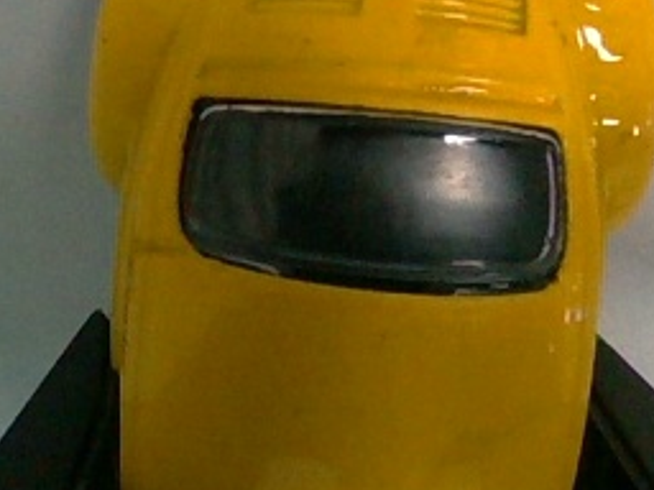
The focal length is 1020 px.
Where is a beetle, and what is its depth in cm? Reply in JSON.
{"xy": [361, 246], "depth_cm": 7.0}
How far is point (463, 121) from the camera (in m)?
0.070
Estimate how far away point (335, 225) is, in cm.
7.0
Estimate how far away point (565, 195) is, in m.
0.071
